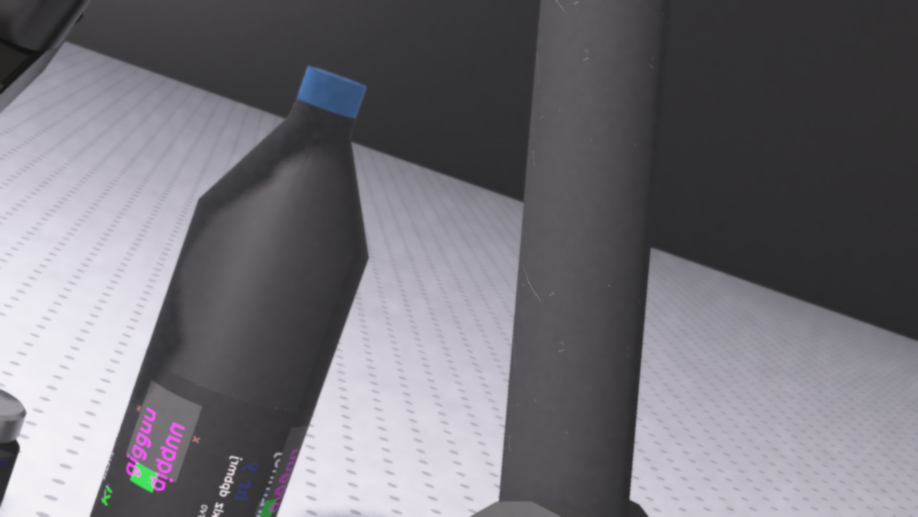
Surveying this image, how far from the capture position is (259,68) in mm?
4158

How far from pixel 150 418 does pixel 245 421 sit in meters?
0.047

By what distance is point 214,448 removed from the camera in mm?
817

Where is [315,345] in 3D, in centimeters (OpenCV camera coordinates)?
(-6.9, 4.1, 82.6)

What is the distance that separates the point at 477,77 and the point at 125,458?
134.80 inches

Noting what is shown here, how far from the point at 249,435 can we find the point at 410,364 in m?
1.026

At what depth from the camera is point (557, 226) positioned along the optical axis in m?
0.579

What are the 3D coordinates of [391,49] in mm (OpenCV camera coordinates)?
(-164, -503, 4179)

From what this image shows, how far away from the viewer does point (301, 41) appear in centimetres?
415.6

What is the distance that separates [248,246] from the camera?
2.640 ft

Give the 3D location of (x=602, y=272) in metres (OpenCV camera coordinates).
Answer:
(0.048, 0.005, 0.576)

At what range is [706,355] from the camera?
274.9 centimetres

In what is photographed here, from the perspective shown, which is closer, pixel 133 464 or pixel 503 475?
pixel 503 475

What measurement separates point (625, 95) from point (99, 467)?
2.196ft

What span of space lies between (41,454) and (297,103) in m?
0.412

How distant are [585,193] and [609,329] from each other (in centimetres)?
4.6

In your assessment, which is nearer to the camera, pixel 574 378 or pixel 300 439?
pixel 574 378

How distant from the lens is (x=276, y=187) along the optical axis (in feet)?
2.664

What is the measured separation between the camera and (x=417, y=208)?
10.861ft

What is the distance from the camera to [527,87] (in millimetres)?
4224
